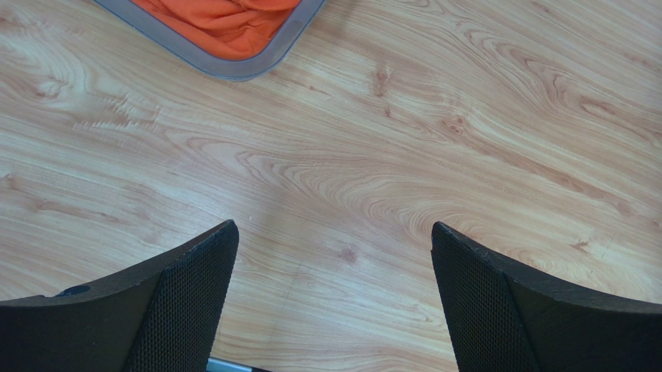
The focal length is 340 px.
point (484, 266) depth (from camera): 9.7 cm
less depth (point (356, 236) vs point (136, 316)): Point (136, 316)
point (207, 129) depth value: 29.1 cm
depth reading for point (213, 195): 28.9 cm
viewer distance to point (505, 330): 8.5 cm
